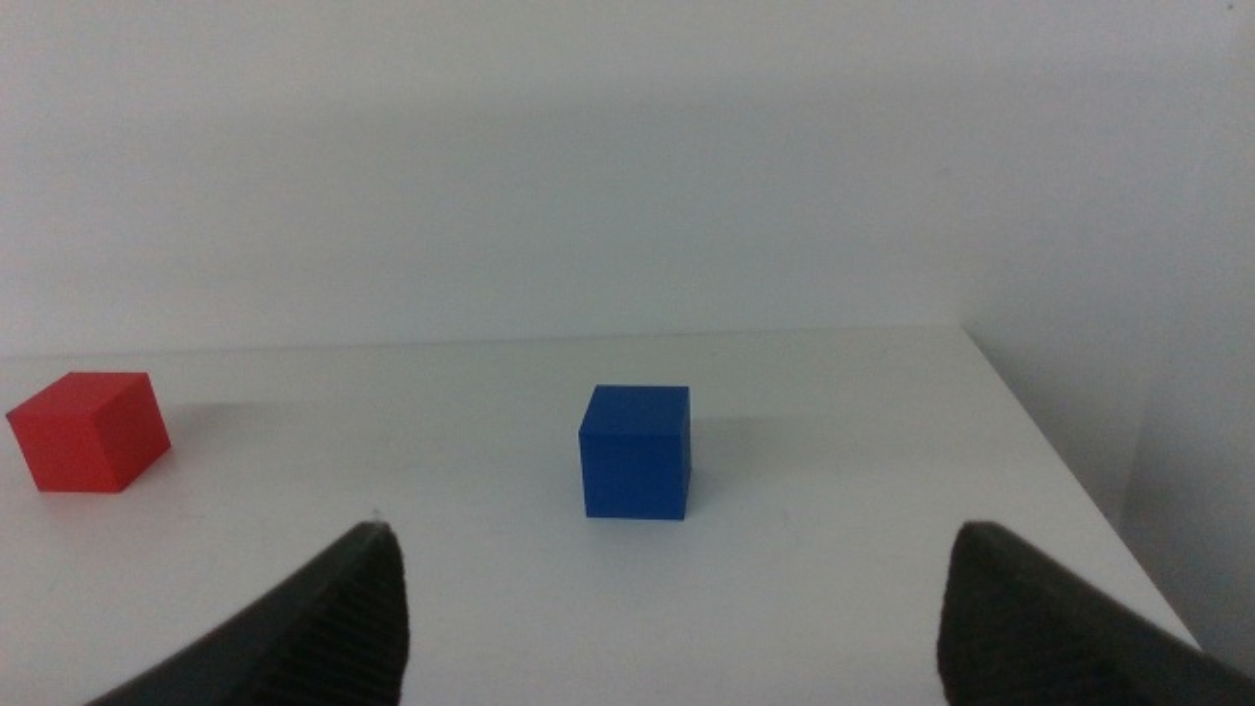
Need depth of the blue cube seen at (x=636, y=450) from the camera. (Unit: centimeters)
Roughly 42.6 centimeters from the viewpoint.
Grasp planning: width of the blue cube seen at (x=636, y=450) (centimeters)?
5.2 centimeters wide.
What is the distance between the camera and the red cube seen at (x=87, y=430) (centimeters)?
Looks like 48.6 centimeters.
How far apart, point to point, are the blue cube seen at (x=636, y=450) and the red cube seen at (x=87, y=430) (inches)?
Straight line: 12.0 inches.
